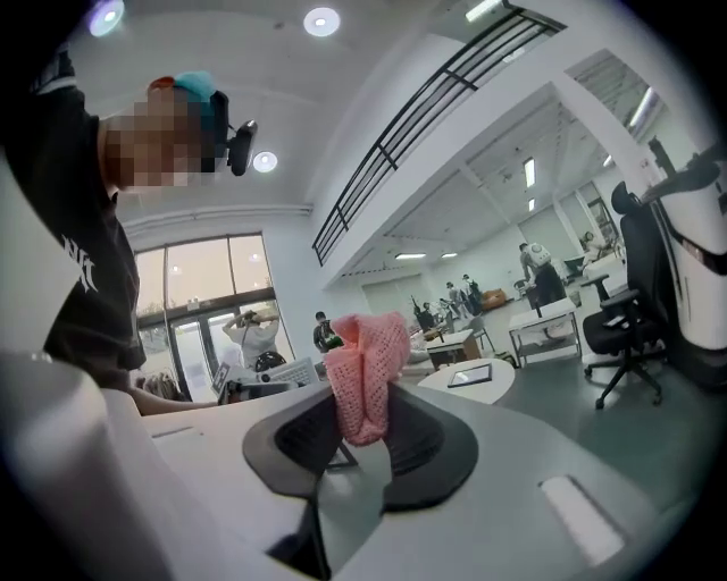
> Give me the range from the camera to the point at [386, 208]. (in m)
It's roughly 2.396 metres from the lens.
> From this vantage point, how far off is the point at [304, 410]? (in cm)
It's about 6.4 centimetres away.
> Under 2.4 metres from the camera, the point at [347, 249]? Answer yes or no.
No
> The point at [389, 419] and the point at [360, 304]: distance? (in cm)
~473.4 centimetres
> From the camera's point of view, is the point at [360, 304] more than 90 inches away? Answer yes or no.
Yes
